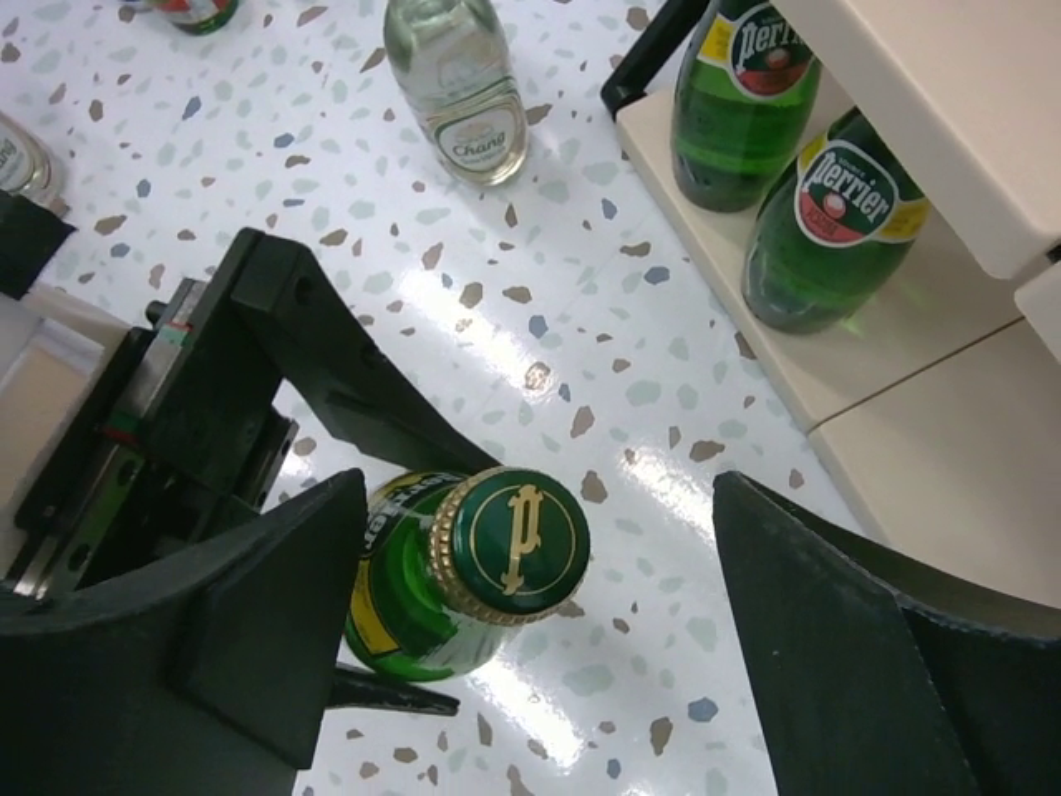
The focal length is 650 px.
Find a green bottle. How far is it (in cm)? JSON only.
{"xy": [750, 75], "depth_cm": 28.0}
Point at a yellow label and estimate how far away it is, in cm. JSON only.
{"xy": [370, 629], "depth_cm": 16.9}
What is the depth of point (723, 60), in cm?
28.2
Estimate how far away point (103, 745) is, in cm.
6.4
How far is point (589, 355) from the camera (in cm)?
40.5
